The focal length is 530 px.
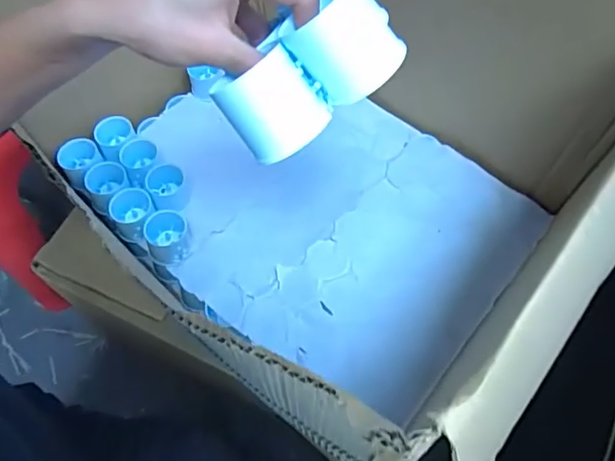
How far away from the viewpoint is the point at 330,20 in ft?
0.849

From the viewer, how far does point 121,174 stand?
698mm

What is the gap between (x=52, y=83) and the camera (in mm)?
331

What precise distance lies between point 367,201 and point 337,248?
7.9cm

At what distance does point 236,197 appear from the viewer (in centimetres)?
74.0

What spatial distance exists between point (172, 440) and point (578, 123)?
554 mm

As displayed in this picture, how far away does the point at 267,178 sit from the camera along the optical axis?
0.754 m

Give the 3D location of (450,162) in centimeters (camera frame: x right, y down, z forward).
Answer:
(19.6, -9.9, 72.9)

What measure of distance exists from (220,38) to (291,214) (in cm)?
44.9

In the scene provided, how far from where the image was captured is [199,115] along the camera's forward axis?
0.785 m

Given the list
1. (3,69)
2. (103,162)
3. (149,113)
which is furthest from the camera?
(149,113)

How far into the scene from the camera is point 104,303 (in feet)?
2.367

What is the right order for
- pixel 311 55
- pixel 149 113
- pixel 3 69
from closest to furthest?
pixel 311 55 → pixel 3 69 → pixel 149 113

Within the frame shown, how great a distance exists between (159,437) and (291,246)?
264mm

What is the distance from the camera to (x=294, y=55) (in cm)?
28.7

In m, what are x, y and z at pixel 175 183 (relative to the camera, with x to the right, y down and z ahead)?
(-0.177, -0.067, 0.706)

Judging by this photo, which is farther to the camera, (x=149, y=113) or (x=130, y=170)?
(x=149, y=113)

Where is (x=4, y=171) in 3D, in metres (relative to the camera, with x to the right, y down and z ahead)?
(-0.507, -0.104, 0.871)

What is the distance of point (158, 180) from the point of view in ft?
2.319

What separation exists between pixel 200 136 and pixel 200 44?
0.500 m

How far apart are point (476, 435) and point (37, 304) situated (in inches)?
40.21

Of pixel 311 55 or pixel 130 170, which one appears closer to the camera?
pixel 311 55
